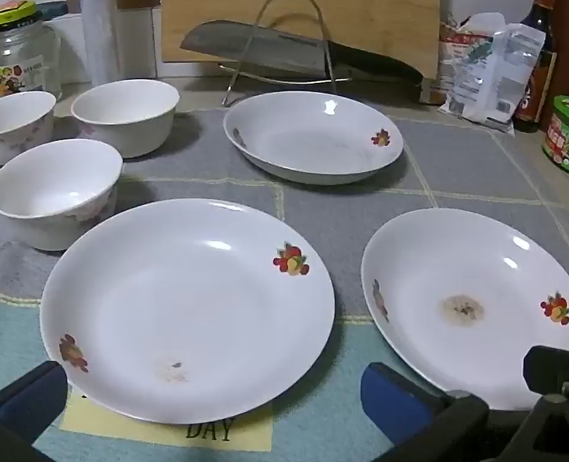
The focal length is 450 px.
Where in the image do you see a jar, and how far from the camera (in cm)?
[17, 47], 46.0 cm

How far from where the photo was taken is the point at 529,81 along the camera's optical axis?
534mm

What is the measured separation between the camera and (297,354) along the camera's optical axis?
24.7 cm

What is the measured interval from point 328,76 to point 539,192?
285 mm

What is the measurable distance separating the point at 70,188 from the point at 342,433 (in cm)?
28.9

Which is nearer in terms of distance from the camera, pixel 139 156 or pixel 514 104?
pixel 139 156

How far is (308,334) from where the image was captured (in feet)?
0.847

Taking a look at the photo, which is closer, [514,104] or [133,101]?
[133,101]

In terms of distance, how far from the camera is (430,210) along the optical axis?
0.343 meters

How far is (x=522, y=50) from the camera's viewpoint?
0.505 metres

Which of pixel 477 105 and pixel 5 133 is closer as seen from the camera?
pixel 5 133

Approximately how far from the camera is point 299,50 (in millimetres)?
512

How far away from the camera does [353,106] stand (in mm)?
496

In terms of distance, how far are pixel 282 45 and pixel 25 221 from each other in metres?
0.364

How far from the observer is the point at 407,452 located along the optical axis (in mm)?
71

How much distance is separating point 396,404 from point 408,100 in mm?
563

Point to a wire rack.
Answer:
(281, 47)

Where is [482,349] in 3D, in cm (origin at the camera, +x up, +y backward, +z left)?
(-7.7, -27.9, -13.7)

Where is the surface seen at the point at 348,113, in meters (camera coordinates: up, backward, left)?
(0.131, -0.496, -0.074)
